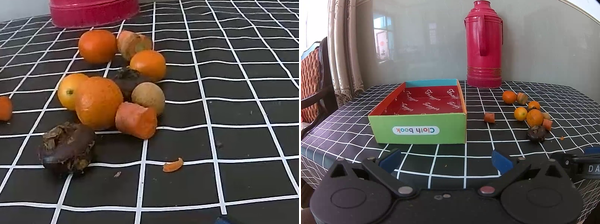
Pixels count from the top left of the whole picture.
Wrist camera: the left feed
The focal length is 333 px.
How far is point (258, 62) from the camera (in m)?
0.31
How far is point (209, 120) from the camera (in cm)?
23.7
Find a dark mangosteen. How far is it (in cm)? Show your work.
Pixel: (67, 149)
Endpoints: (60, 174), (72, 122)
Apparent span = √((72 - 60)² + (174 - 122)²) = 53 px
True span ≈ 3.5 cm
Depth = focal length × true span / apparent span = 333 × 3.5 / 53 = 22.0 cm
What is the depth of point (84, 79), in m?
0.26
